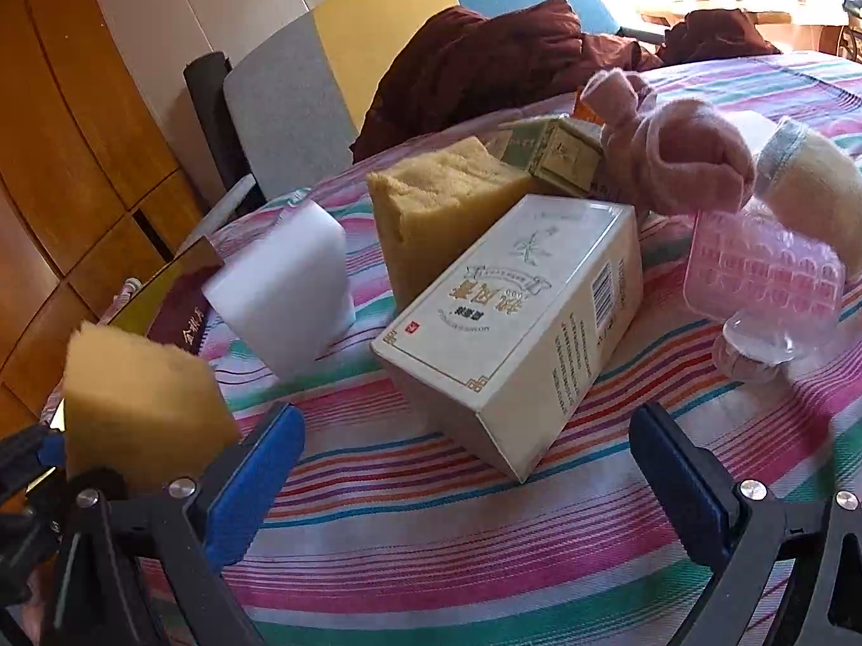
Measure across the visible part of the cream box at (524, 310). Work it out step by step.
True size ≈ 6.8 cm
Edge pixels: (456, 260), (602, 368)
Size in the image = √((602 − 456)² + (368 − 260)²) = 182 px
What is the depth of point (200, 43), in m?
0.969
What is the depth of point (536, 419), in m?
0.114
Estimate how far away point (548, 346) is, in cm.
11.0
